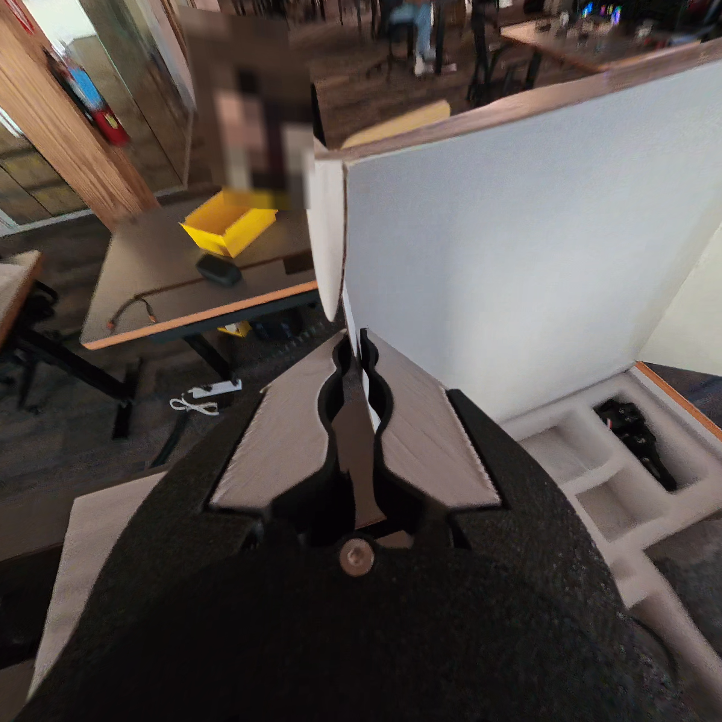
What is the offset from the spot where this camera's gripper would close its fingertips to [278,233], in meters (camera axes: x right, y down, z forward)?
(-0.324, -0.484, 1.030)

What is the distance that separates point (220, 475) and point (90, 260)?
3627 millimetres

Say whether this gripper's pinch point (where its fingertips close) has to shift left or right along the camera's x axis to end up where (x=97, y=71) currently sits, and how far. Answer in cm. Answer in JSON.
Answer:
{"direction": "left", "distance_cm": 213.4}

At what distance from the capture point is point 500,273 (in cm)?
18.4

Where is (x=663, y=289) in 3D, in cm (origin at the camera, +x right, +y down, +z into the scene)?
(27.0, -6.4, 27.1)

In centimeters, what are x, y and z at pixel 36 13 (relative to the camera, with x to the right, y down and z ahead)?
(-220.7, -236.3, 206.1)

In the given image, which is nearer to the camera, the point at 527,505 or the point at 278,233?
the point at 527,505

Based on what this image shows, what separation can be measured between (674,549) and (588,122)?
0.370 meters

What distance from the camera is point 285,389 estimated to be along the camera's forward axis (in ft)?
0.311

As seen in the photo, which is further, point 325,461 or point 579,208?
point 579,208

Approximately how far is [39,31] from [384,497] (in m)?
2.535

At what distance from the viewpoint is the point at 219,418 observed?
1.689m

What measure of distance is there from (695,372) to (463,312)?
2.105 m

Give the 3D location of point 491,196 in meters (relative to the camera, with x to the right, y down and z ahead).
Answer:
(0.064, -0.081, 0.149)

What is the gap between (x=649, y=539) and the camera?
0.282 m

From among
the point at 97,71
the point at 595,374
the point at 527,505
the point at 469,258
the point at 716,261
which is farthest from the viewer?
the point at 97,71

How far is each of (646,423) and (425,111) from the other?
2.791ft

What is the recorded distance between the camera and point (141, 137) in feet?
9.376

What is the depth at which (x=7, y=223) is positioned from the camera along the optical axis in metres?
3.051

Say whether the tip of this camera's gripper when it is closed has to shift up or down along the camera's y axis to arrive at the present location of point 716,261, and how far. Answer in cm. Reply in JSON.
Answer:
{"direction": "up", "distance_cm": 7.1}

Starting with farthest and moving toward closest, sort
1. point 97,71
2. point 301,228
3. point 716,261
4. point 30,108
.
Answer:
1. point 97,71
2. point 30,108
3. point 301,228
4. point 716,261

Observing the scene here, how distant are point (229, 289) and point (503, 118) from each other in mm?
1044

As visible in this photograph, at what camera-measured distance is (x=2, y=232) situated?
3088 millimetres

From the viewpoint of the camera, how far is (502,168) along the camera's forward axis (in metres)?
0.142

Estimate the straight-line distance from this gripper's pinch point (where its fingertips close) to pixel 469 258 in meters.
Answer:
0.075

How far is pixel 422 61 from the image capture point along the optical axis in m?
4.165

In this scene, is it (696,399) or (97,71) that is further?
(97,71)
